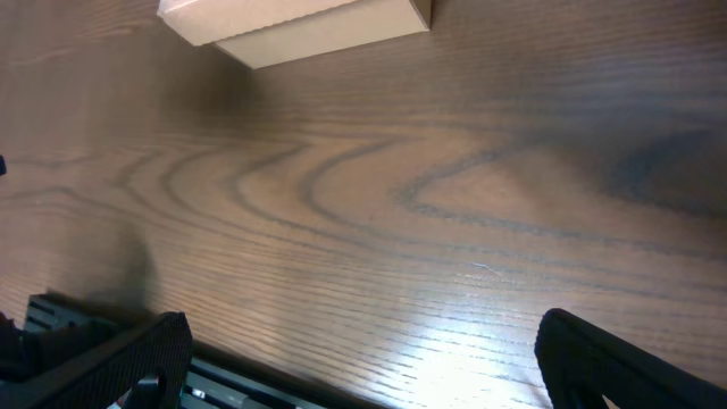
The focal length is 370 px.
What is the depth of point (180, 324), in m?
0.093
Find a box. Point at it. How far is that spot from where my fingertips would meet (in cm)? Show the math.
Where the fingertips would meet: pixel (359, 338), depth ≈ 9.5 cm
Box: pixel (270, 32), depth ≈ 30.3 cm
Forward = object depth − fingertip depth = 30.3 − 9.5 = 20.8 cm
Right of the fingertips ≈ -7.4 cm
Down from the fingertips ≈ -17.6 cm
Straight-line distance = √(forward² + right² + down²) = √(20.8² + (-7.4)² + (-17.6)²) = 28.2 cm
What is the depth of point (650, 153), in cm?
21.3
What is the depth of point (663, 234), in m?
0.205
